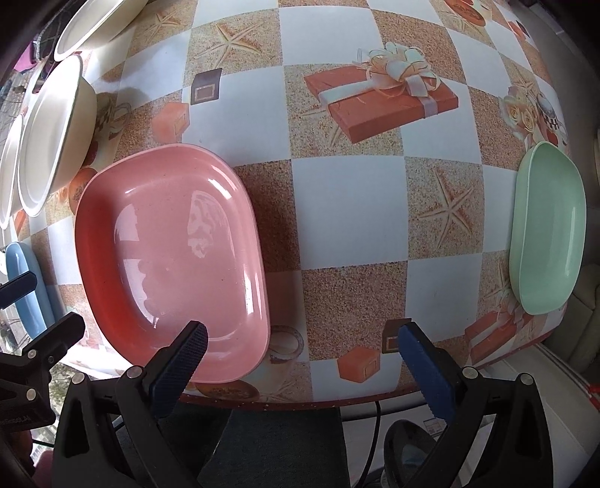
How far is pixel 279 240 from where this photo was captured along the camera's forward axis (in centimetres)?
18.9

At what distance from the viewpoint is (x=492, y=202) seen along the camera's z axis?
17.3 cm

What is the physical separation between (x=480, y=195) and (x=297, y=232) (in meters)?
0.184

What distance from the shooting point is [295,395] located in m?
0.230

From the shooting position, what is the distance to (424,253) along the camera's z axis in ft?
0.618

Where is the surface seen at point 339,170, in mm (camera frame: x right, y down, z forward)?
(29, -67, 174)

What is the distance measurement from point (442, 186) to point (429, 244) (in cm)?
5.4

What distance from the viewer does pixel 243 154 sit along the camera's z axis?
0.562 feet

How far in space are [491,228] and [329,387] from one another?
0.245 metres

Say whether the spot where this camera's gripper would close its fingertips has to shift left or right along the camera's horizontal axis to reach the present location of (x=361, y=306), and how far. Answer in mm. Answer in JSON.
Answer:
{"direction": "right", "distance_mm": 53}

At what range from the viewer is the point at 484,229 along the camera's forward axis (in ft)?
0.594

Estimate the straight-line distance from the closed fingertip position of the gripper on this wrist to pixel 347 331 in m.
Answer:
0.097

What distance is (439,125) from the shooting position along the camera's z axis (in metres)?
0.159

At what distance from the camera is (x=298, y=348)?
215 millimetres

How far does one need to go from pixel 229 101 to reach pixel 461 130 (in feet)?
0.702

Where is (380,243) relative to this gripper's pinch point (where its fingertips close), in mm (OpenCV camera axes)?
(64, -47, 58)

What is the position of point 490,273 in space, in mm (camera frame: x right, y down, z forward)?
(206, 19, 191)

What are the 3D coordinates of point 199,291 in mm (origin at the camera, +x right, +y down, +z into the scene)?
(-94, 32, 197)

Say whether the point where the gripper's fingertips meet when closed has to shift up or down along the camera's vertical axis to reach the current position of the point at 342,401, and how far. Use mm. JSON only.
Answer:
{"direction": "down", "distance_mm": 136}

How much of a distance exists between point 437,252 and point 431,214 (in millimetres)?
35

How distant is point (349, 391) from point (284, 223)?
7.76 inches

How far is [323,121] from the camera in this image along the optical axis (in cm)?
16.5
